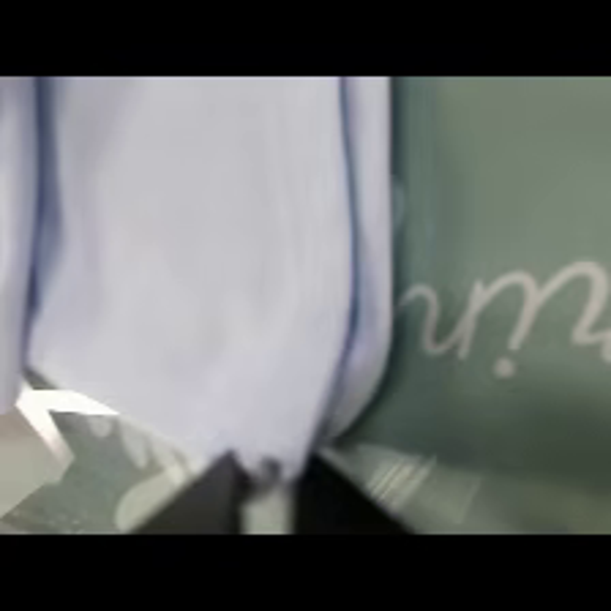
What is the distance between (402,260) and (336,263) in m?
0.014

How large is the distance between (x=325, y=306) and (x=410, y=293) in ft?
0.065

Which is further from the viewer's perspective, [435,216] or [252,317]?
[252,317]

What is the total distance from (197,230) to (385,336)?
0.165 ft

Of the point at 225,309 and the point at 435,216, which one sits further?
the point at 225,309

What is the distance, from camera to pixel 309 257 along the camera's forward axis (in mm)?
126

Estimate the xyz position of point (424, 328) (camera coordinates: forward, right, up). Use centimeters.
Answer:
(11.7, 3.0, 0.2)

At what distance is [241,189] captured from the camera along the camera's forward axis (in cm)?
13.0

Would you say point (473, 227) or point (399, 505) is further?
point (399, 505)

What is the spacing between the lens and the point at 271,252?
0.133 meters

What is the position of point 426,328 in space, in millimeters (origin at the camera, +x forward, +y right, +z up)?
(117, 30, 2)

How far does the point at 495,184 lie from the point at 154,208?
81mm

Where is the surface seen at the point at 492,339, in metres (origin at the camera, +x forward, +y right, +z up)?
(0.109, 0.040, 0.000)

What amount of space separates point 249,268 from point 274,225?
1.4 centimetres

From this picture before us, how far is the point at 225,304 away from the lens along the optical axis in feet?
0.489

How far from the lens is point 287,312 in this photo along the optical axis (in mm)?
137

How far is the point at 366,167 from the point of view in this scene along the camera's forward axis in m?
0.107

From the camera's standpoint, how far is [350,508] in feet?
0.451

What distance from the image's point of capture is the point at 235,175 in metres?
0.129

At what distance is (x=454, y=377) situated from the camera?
118 mm
